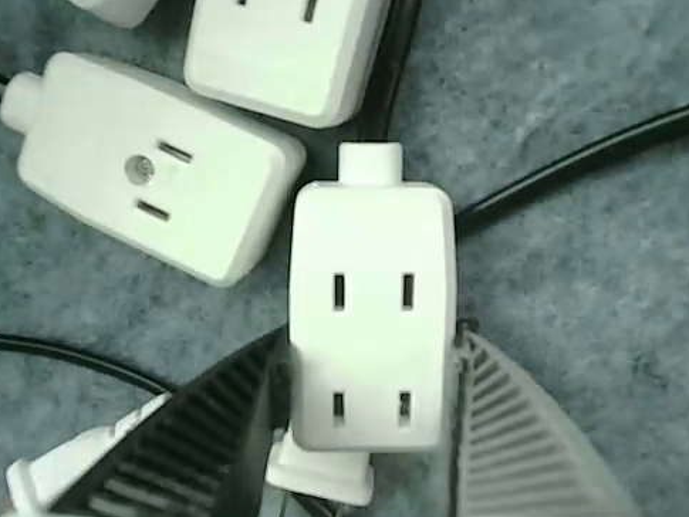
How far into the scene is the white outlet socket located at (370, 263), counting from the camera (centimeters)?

Roughly 10.8cm.

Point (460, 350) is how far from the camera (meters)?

0.115m.

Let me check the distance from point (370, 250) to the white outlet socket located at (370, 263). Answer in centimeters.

0.2cm or so.

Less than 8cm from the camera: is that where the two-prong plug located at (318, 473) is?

nope

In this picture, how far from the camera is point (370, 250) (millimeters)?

It's roughly 108mm from the lens.

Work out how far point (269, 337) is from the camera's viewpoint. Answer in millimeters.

That's 119mm.

